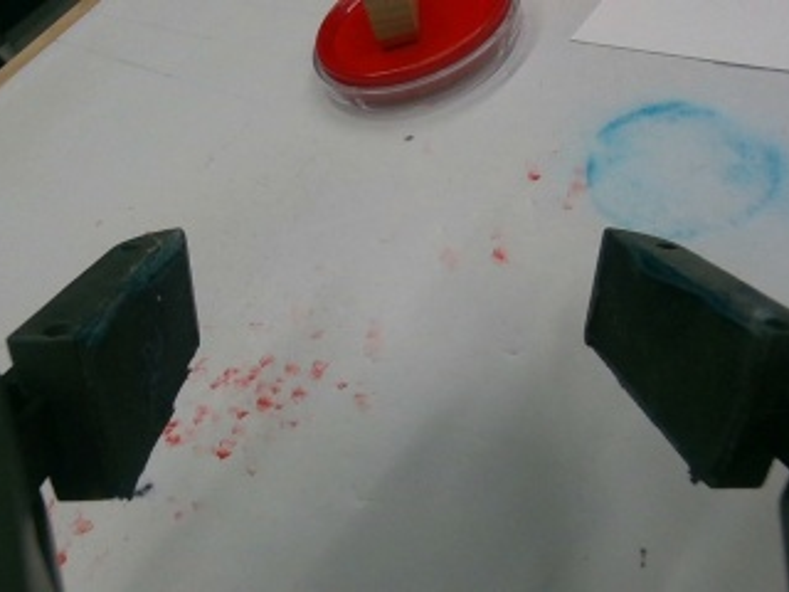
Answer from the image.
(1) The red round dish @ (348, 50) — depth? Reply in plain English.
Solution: That's 20.2 centimeters.
